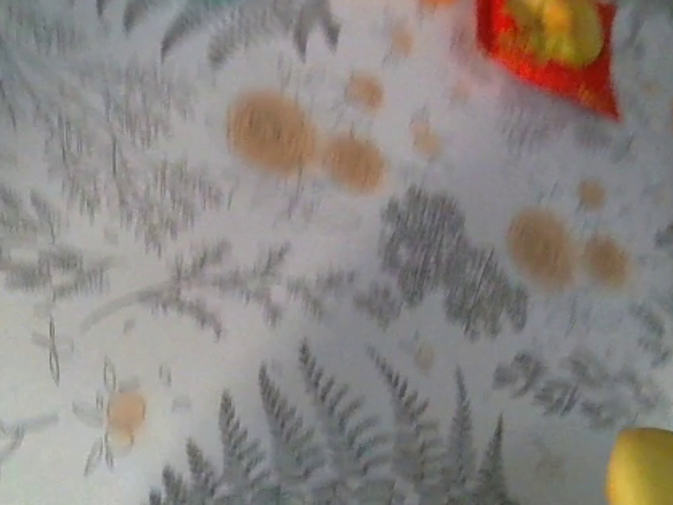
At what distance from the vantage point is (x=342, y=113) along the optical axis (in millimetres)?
290

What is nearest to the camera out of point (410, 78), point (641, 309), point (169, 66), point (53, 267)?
point (53, 267)

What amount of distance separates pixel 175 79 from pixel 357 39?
9.8 centimetres

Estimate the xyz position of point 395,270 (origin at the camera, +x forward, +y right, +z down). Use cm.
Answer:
(27.7, 2.5, 0.8)

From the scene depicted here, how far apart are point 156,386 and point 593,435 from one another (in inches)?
7.89

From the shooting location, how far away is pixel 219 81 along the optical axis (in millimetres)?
267

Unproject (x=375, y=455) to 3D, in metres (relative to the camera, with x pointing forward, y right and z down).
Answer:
(0.247, 0.015, 0.079)

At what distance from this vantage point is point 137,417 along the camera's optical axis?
212 millimetres

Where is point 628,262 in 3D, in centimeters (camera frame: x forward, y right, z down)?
(34.3, 15.3, 0.5)

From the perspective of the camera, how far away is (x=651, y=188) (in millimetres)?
369

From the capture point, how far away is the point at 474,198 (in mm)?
310

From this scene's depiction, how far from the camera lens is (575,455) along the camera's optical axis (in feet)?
0.95

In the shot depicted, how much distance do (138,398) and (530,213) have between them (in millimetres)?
210

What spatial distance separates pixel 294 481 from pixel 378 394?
0.160 feet

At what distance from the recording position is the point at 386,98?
0.30 m

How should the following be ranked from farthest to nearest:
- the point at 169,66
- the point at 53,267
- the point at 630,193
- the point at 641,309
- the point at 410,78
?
the point at 630,193 → the point at 641,309 → the point at 410,78 → the point at 169,66 → the point at 53,267

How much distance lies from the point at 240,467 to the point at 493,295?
14.2 cm

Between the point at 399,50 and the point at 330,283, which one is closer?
the point at 330,283

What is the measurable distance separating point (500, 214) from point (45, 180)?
20.8 centimetres

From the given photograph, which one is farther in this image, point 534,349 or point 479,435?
point 534,349

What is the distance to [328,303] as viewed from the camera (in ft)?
0.85

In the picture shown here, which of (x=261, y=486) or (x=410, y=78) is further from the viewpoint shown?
(x=410, y=78)

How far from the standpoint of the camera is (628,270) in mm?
340
